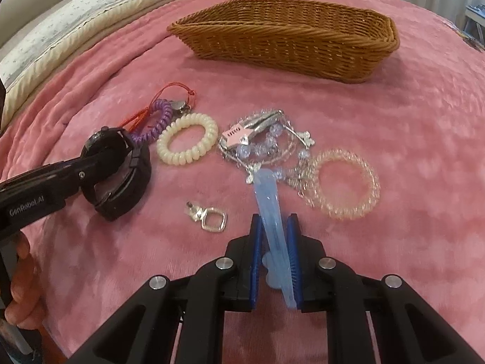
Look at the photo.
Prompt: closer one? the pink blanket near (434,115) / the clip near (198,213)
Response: clip

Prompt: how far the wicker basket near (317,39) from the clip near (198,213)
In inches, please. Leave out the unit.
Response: 6.8

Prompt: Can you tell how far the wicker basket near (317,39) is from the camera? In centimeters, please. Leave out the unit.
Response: 16.6

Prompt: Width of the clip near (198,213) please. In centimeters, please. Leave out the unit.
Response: 1.4

